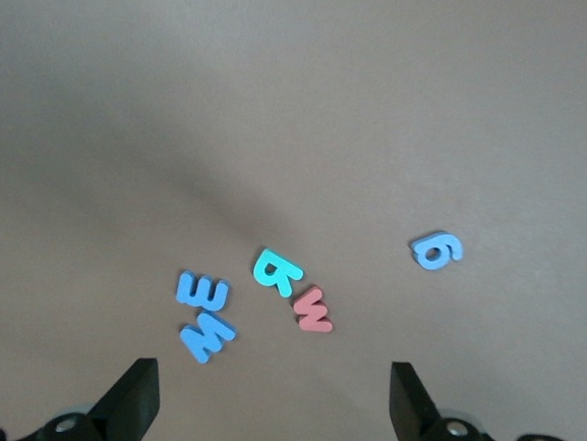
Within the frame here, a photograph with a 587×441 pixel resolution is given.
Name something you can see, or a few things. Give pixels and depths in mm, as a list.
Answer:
- three-pronged blue letter [203, 291]: 297 mm

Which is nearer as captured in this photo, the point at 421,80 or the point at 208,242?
the point at 421,80

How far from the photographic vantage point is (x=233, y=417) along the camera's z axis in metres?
0.326

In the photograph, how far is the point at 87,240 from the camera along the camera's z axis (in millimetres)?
301

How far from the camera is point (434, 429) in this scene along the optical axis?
0.339 ft

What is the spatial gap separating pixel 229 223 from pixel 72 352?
172 millimetres

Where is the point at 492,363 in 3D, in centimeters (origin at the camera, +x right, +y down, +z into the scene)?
(16.0, 11.4, 30.8)

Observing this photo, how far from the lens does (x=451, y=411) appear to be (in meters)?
0.318

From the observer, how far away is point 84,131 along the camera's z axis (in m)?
0.285

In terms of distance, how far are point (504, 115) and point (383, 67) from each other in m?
0.091

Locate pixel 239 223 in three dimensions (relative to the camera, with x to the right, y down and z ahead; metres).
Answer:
(-0.040, 0.002, 0.294)

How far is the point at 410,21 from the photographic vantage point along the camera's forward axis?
10.37 inches

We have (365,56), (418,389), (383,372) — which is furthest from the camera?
(383,372)

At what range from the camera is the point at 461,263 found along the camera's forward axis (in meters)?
0.293

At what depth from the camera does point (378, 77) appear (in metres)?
0.271

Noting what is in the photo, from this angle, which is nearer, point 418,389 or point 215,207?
point 418,389

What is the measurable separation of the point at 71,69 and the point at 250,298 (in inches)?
8.14

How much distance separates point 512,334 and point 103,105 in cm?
35.2
